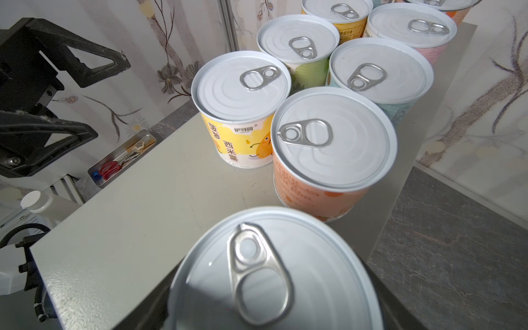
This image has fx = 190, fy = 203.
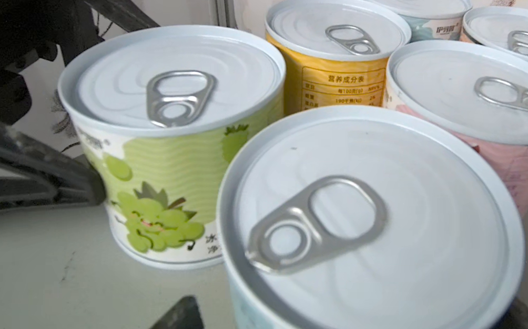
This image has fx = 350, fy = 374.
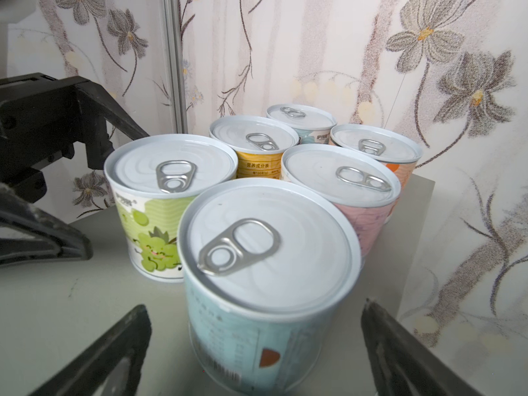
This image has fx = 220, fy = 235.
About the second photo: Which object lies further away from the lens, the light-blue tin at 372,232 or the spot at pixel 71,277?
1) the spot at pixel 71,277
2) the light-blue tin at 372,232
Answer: 1
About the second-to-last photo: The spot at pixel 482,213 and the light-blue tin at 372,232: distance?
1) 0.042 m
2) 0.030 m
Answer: 2
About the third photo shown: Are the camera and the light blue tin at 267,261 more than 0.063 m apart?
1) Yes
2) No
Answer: 1
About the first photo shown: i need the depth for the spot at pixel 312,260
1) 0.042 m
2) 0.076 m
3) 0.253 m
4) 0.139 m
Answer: 2
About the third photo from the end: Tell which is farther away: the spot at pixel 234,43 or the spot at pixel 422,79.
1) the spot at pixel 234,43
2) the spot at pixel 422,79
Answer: 1
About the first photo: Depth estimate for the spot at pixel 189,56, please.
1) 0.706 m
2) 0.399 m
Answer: 1
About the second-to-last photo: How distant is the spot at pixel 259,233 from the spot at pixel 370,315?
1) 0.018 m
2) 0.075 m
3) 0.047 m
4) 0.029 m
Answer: 4
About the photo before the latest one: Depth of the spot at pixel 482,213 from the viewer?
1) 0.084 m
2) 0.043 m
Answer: 1
